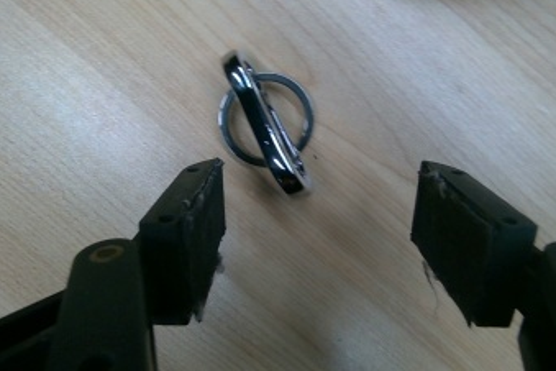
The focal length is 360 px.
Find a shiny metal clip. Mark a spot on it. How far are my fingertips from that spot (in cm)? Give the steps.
Where the fingertips would meet: pixel (319, 194), depth ≈ 11.2 cm
Shiny metal clip: pixel (281, 160), depth ≈ 9.8 cm
Ahead = object depth - fingertip depth = 9.8 - 11.2 = -1.4 cm
Right of the fingertips ≈ -1.2 cm
Down from the fingertips ≈ -1.0 cm
Total distance = √(ahead² + right² + down²) = √((-1.4)² + (-1.2)² + (-1.0)²) = 2.1 cm
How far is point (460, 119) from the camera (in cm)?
11.8
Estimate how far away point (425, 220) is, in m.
0.09
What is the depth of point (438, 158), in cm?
12.0
